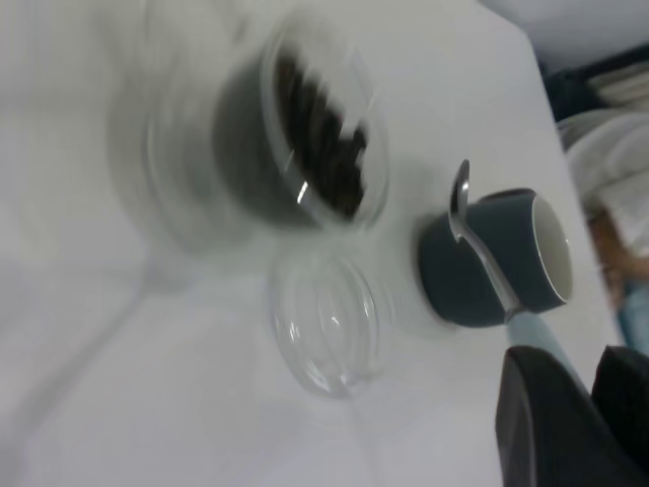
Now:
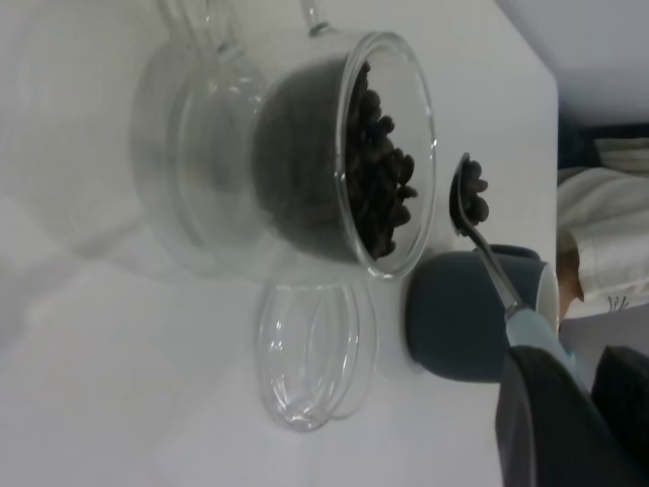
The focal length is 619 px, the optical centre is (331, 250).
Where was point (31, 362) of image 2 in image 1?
[86, 375]
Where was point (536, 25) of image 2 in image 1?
out of view
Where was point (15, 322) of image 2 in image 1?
[63, 344]
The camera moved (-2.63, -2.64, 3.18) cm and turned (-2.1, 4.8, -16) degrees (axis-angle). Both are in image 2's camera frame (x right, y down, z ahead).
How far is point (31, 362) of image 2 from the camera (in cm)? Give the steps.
Same point in image 1: (86, 375)
Lens distortion: small
Without the rotation = (86, 375) rotated by (2.1, -4.8, 16) degrees = (3, 274)
Disparity in y = 274 − 362 = -88 px
Pixels from centre = 274 − 250 = 24 px
Depth = (focal length × move down − pixels from centre × move ahead) ÷ disparity = (619 × (-2.64) − 24 × 3.18) ÷ (-88) = (-1634.16 − 76.32) ÷ (-88) = -1710.48 ÷ (-88) = 19.4 cm
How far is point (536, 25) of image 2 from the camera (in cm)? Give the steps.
Same point in image 1: out of view, so can't triangulate
Depth ≈ 72.7 cm
